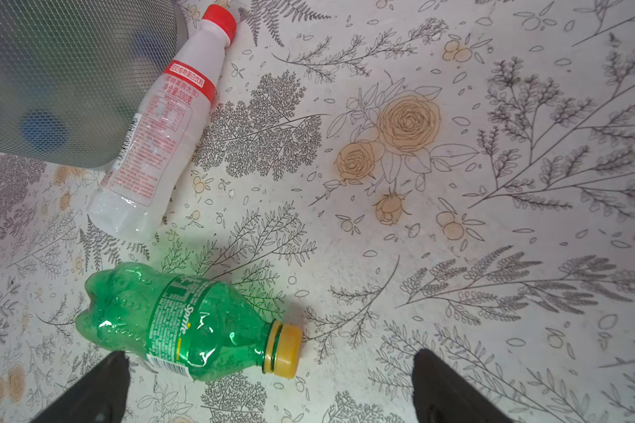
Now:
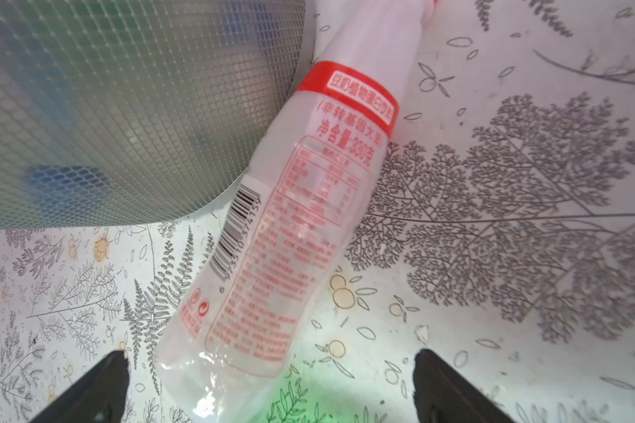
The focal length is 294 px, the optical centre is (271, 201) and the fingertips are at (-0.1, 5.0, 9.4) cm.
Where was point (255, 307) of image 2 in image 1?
[134, 169]
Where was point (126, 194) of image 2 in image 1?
[78, 136]
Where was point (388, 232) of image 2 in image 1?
[218, 148]
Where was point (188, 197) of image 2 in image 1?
[116, 144]
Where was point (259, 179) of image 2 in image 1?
[138, 113]
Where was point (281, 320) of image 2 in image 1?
[148, 176]
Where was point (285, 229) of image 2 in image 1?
[147, 131]
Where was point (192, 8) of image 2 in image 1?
[118, 39]
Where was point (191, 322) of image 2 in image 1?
[104, 183]
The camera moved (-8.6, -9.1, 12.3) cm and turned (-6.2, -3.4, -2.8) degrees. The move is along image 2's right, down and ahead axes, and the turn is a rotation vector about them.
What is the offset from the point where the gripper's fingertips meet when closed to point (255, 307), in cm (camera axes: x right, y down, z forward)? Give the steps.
In image 1: (134, 169)
Lens distortion: small
Corrected for the turn = (134, 169) rotated by (6.2, 3.4, 2.8) degrees = (155, 131)
Disparity in y = 131 - 307 = -176 px
Pixels from centre = 131 - 201 = -70 px
Depth = (focal length × move down - pixels from centre × move ahead) / disparity = (294 × (-9.1) - (-70) × 12.3) / (-176) = (-2675.4 - (-861)) / (-176) = -1814.4 / (-176) = 10.3 cm
Right of the camera ≈ -0.6 cm
Down from the camera ≈ 3.5 cm
From the fingertips = (right, down, depth) - fingertips = (-0.6, 3.5, 10.3) - (-0.1, 5.0, 9.4) = (-0.5, -1.5, 0.9) cm
Is that point where the fingertips would close? maybe
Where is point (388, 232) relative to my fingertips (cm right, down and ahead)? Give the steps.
In image 1: (218, 148)
Lens distortion: small
Corrected for the turn = (218, 148) rotated by (6.2, 3.4, 2.8) degrees = (238, 113)
Disparity in x = 238 - 388 = -150 px
Pixels from centre = 238 - 271 = -33 px
Depth = (focal length × move right - pixels from centre × move ahead) / disparity = (294 × (-8.6) - (-33) × 12.3) / (-150) = (-2528.4 - (-405.9)) / (-150) = -2122.5 / (-150) = 14.2 cm
Right of the camera = (x - centre x) × depth / focal length = (388 - 271) × 14.2 / 294 = 5.7 cm
Down from the camera = (y - centre y) × depth / focal length = (232 - 201) × 14.2 / 294 = 1.5 cm
From the fingertips = (right, down, depth) - fingertips = (5.7, 1.5, 14.2) - (-0.1, 5.0, 9.4) = (5.8, -3.5, 4.8) cm
Is that point where the fingertips would close? no
